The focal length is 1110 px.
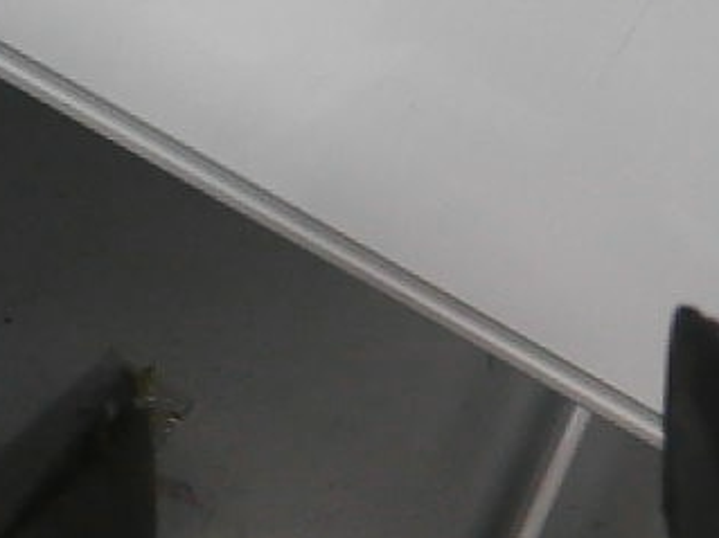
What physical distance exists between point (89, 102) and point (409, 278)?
14.9 centimetres

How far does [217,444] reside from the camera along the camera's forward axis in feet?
3.69

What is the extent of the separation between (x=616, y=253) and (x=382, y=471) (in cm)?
76.9

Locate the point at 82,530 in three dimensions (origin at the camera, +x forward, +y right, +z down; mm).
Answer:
(96, -23, 21)

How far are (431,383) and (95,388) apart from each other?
1074 millimetres

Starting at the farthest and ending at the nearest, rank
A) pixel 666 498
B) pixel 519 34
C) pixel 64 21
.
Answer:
pixel 64 21 → pixel 519 34 → pixel 666 498

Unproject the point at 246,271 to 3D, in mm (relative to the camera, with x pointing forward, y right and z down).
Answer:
(1146, -115, 2)

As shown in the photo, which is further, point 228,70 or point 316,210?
point 316,210

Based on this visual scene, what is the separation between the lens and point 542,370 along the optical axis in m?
0.47

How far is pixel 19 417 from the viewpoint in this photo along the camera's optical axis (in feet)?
3.57

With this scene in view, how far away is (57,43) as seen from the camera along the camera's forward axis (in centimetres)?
43.7

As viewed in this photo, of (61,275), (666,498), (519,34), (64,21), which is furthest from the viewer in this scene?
(61,275)

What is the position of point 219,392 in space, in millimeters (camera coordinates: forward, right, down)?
(1131, -138, 121)

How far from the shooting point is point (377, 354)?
1.16m

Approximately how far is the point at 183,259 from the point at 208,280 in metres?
0.03

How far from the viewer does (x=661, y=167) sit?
1.260 ft

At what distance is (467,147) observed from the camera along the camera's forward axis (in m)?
0.41

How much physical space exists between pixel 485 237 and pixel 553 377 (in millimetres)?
75

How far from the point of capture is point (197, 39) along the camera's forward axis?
412 mm

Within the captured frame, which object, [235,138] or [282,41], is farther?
[235,138]

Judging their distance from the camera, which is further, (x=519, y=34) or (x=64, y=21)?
(x=64, y=21)

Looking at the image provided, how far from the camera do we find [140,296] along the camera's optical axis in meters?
1.12

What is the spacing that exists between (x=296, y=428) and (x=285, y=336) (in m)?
0.09
